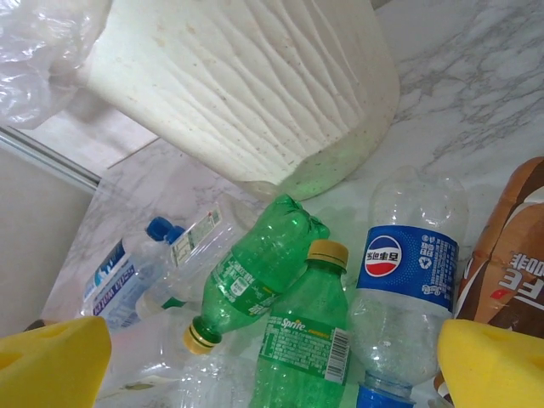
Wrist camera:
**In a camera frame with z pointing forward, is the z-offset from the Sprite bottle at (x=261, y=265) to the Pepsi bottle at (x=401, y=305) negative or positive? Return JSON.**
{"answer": "negative"}

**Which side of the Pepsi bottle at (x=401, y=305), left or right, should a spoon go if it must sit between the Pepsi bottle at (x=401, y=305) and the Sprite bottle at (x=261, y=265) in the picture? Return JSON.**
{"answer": "left"}

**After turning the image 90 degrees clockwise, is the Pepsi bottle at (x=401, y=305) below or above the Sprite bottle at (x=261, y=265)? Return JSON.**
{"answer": "below"}

